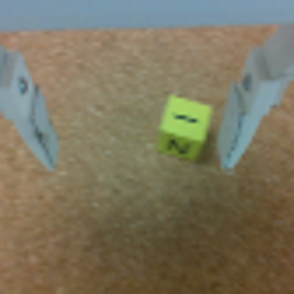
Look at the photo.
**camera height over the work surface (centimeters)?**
27.7

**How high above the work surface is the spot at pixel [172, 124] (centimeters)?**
3.4

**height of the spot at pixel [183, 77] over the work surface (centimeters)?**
0.0

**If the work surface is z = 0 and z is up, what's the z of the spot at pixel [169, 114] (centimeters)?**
3.5

